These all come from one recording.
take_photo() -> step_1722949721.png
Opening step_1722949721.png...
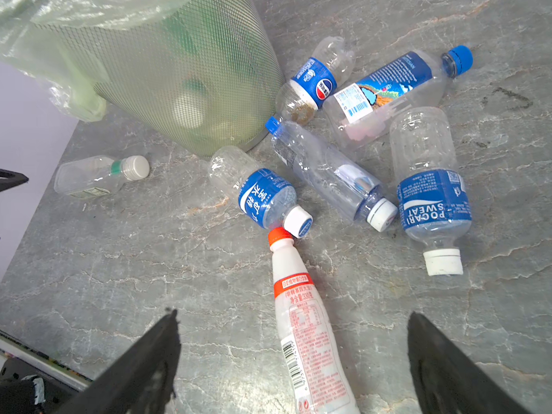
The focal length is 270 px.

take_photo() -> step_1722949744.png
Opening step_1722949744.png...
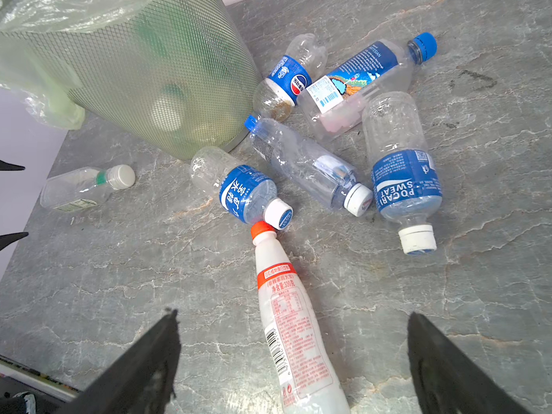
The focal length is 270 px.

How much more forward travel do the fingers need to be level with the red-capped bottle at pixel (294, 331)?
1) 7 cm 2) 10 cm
2
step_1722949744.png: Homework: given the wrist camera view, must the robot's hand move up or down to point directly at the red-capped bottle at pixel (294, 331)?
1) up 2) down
2
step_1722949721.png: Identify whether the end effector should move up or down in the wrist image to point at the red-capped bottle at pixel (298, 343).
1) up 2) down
2
